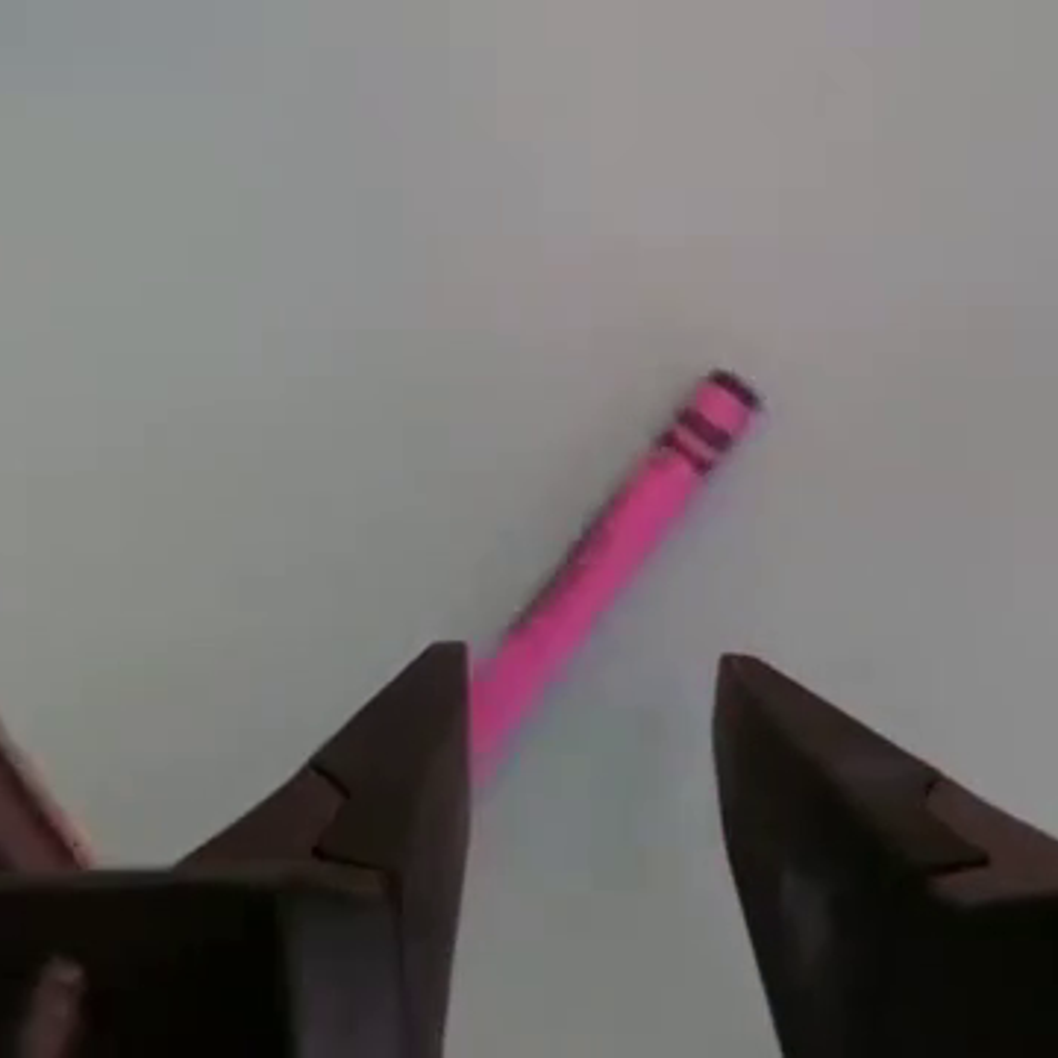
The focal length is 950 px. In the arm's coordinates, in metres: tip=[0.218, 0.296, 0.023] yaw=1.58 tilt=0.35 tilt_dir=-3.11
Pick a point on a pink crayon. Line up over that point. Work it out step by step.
Pink crayon: at (603, 545)
Where the gripper would land: (588, 662)
Error right in the picture ≈ 0.002 m
Error up in the picture ≈ 0.016 m
Picture right, in the arm's axes = (cos(yaw), sin(yaw)) = (cos(1.58), sin(1.58)) = (-0.009, 1.000)
Picture up, in the arm's axes = (-sin(yaw), cos(yaw)) = (-1.000, -0.009)
Move = error right × picture right + error up × picture up = 0.002 × (-0.009, 1.000) + 0.016 × (-1.000, -0.009) = (-0.016, 0.002) m
New position = tip + move = (0.218, 0.296) + (-0.016, 0.002) = (0.202, 0.298) m
Distance to move = √((-0.016)² + 0.002²) = 0.016 m
Lined up before moving (within 0.02 m)? 0.016 < 0.02, so yes
